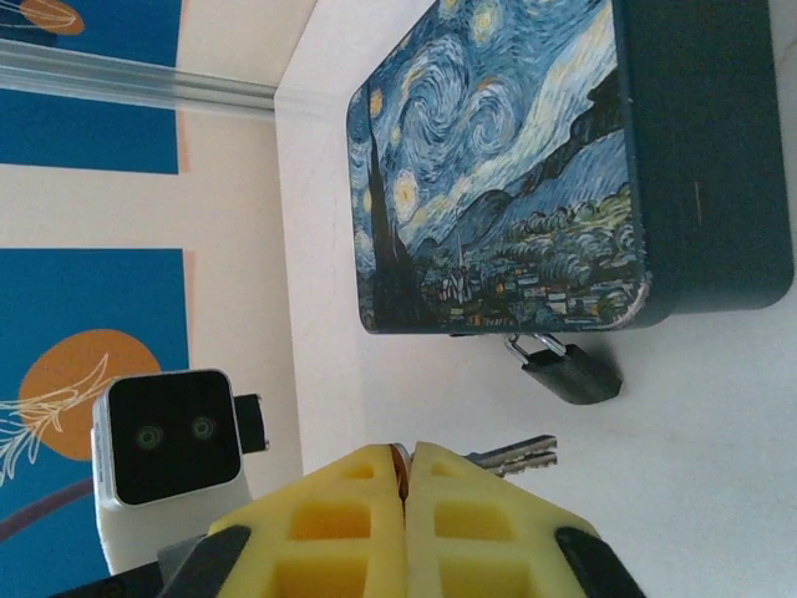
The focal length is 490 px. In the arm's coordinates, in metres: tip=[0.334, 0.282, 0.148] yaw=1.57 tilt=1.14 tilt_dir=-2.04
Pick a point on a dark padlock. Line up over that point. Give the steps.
Dark padlock: at (569, 370)
Spot straight below the gripper: (777, 396)
Error right in the picture: about -0.064 m
Error up in the picture: about 0.000 m
Picture right, in the arm's axes = (cos(yaw), sin(yaw)) = (cos(1.57), sin(1.57)) = (0.001, 1.000)
Picture up, in the arm's axes = (-sin(yaw), cos(yaw)) = (-1.000, 0.001)
Move = error right * picture right + error up * picture up = -0.064 * (0.001, 1.000) + 0.000 * (-1.000, 0.001) = (0.000, -0.064) m
Target = tip + move = (0.334, 0.282) + (0.000, -0.064) = (0.334, 0.218) m
Length of the move = sqrt(0.000^2 + (-0.064)^2) = 0.064 m
Already lined up (within 0.02 m)? 0.064 >= 0.02, so no
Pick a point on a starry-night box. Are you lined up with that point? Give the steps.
Starry-night box: at (523, 161)
Spot straight below the gripper: (777, 396)
Error right in the picture: about -0.035 m
Error up in the picture: about 0.073 m
Picture right, in the arm's axes = (cos(yaw), sin(yaw)) = (cos(1.57), sin(1.57)) = (0.001, 1.000)
Picture up, in the arm's axes = (-sin(yaw), cos(yaw)) = (-1.000, 0.001)
Move = error right * picture right + error up * picture up = -0.035 * (0.001, 1.000) + 0.073 * (-1.000, 0.001) = (-0.073, -0.035) m
Target = tip + move = (0.334, 0.282) + (-0.073, -0.035) = (0.261, 0.247) m
Length of the move = sqrt((-0.073)^2 + (-0.035)^2) = 0.081 m
Lined up (within 0.02 m)? 0.081 >= 0.02, so no
